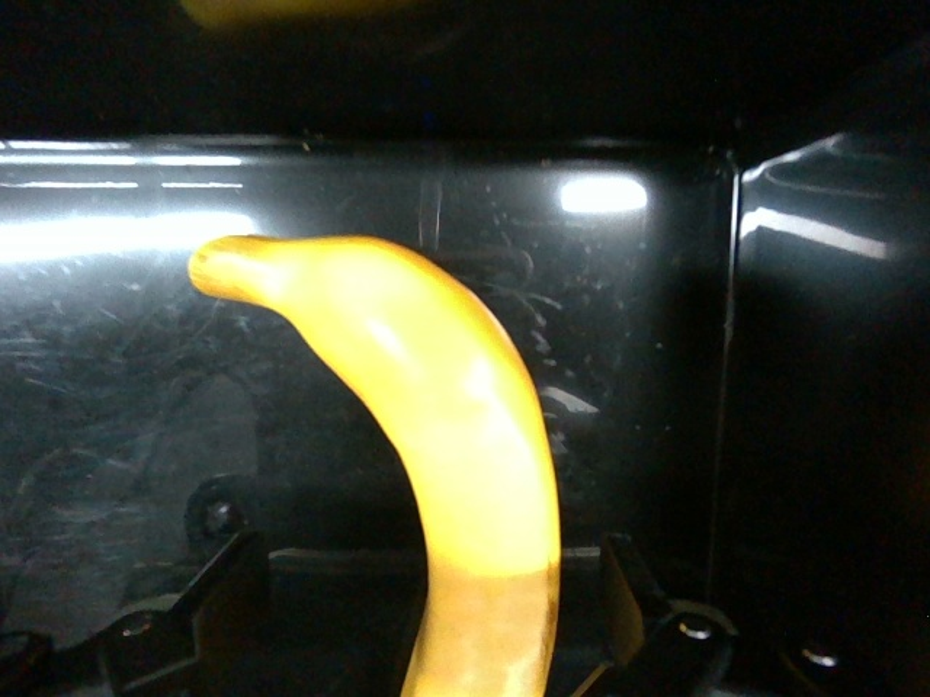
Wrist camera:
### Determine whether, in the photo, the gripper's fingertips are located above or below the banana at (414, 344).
Below.

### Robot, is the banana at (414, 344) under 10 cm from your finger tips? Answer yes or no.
Yes.

